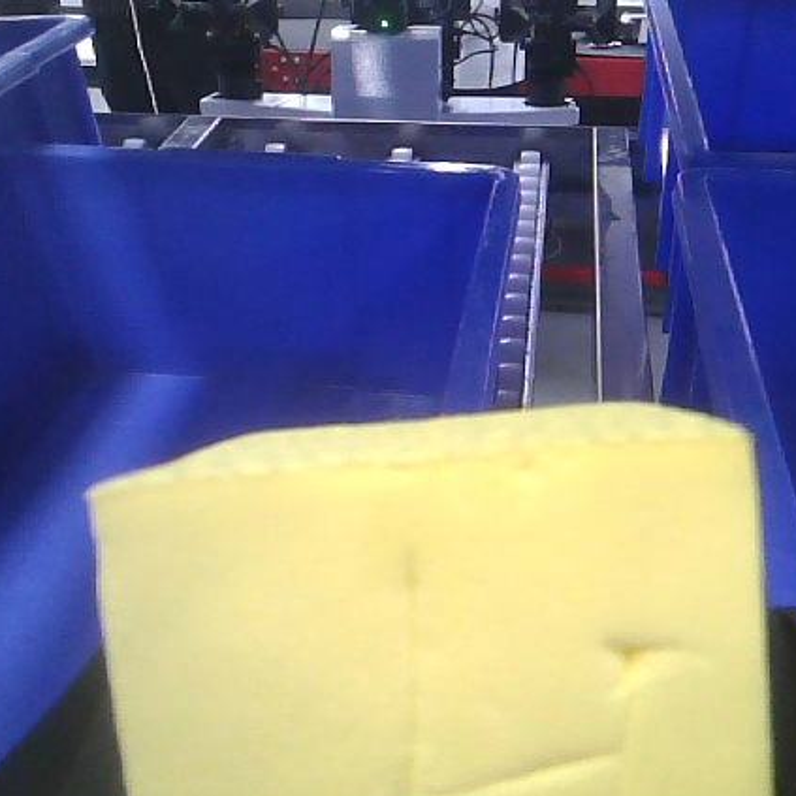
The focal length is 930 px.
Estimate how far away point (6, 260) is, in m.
0.62
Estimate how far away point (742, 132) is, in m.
0.94
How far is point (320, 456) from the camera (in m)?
0.08
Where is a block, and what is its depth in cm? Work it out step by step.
Position in the image: (424, 546)
Endpoints: (110, 674), (766, 650)
Size in pixels = sqrt((766 - 110)**2 + (674 - 650)**2) = 656 px
True size ~ 5.9 cm
Distance from the camera = focal length * true size / size in pixels = 930 * 5.9 / 656 = 8.4 cm
